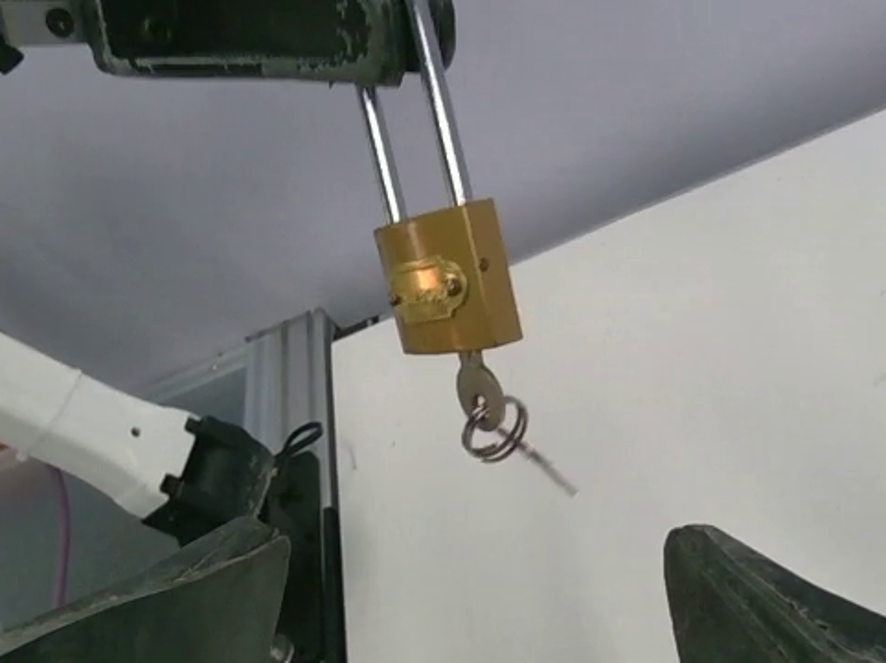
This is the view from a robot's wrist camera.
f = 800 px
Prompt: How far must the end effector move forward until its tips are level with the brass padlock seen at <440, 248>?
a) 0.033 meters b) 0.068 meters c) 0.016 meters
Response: a) 0.033 meters

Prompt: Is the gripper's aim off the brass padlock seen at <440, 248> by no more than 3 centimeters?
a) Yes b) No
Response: b) No

